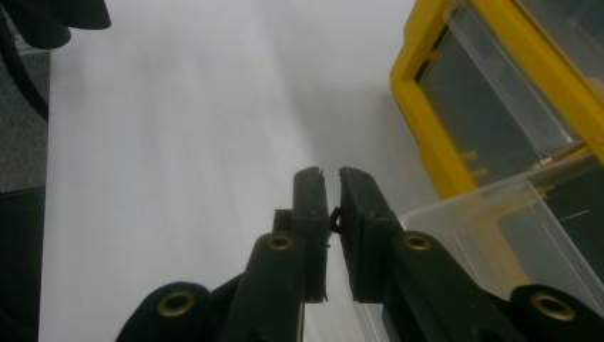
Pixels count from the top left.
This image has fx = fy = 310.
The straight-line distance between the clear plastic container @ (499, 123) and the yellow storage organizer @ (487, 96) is 19 mm.
